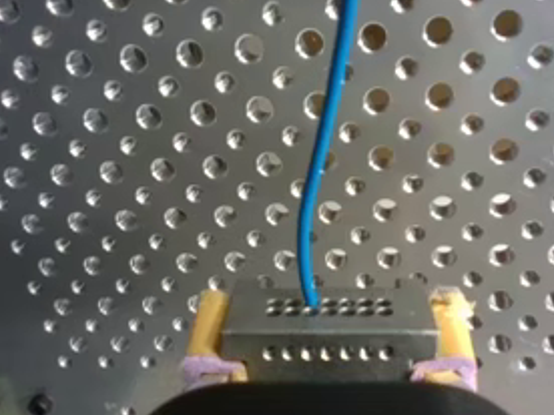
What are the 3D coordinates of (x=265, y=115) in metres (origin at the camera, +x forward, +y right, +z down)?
(0.212, -0.004, -0.032)

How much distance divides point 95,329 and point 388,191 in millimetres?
144

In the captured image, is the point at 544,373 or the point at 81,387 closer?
the point at 544,373

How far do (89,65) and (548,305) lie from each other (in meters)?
0.187

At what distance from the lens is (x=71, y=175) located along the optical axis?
9.32 inches

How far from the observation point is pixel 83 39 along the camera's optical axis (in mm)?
209

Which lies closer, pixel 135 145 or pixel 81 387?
pixel 135 145

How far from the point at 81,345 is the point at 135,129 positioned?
11.3cm

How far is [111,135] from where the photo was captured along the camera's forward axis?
0.733ft

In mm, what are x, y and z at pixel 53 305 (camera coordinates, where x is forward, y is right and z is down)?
(267, -96, 42)

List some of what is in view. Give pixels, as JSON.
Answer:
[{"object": "connector", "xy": [322, 335]}, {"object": "cable", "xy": [318, 169]}]

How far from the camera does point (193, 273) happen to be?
9.62 inches

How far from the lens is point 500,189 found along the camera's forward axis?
0.202 meters

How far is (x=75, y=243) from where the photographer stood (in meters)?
0.249

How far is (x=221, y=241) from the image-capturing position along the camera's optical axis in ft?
0.771

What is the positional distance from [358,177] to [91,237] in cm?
11.0

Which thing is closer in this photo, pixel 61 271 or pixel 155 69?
pixel 155 69

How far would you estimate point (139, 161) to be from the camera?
22.6 cm
